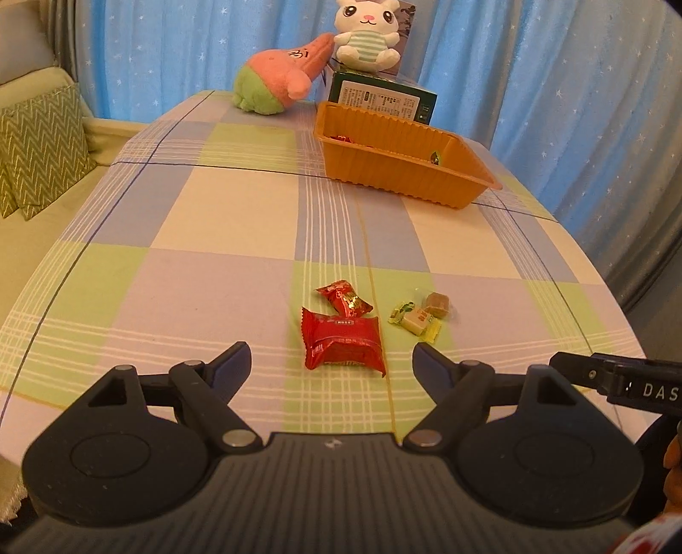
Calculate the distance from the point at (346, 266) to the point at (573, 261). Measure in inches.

Approx. 16.5 inches.

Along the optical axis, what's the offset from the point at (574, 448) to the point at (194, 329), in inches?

Approx. 7.1 inches.

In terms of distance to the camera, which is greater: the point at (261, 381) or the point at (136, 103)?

The point at (136, 103).

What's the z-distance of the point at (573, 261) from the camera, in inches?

Approx. 17.1 inches.

